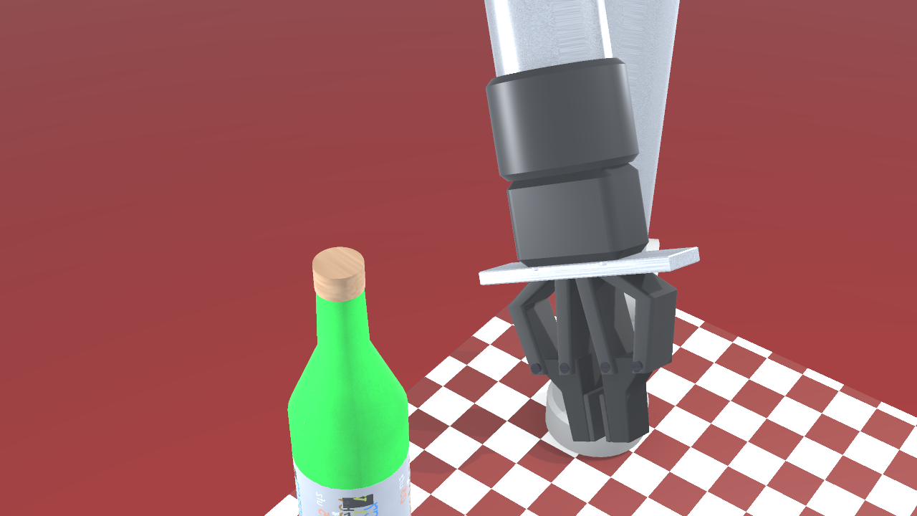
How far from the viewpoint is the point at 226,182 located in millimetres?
2778

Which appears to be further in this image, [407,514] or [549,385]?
[549,385]

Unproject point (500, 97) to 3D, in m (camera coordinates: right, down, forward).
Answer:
(0.017, -0.064, 0.511)

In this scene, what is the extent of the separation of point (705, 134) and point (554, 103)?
250.9cm

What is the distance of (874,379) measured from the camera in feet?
7.529

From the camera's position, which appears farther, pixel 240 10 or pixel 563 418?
pixel 240 10

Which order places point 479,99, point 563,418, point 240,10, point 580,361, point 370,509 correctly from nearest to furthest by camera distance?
1. point 580,361
2. point 370,509
3. point 563,418
4. point 479,99
5. point 240,10

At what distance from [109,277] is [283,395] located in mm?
503

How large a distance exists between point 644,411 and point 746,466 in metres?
0.520

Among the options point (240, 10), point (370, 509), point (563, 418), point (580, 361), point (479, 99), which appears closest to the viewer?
point (580, 361)

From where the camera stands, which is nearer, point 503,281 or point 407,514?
point 503,281

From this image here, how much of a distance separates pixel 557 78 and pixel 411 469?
1.883 ft

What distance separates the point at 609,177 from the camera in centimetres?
50.5

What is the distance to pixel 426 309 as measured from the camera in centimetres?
244.2

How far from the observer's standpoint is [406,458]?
82.2 centimetres

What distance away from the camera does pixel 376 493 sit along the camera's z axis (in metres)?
0.808

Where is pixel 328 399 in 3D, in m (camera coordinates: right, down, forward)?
(-0.079, 0.086, 0.771)

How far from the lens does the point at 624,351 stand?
0.527 m

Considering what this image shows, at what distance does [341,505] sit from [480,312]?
5.355 feet

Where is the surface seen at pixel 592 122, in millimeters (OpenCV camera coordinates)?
(52, -53, 500)

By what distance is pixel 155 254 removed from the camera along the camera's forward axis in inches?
101.35

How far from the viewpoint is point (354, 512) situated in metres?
0.813

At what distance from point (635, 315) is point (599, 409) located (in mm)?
52
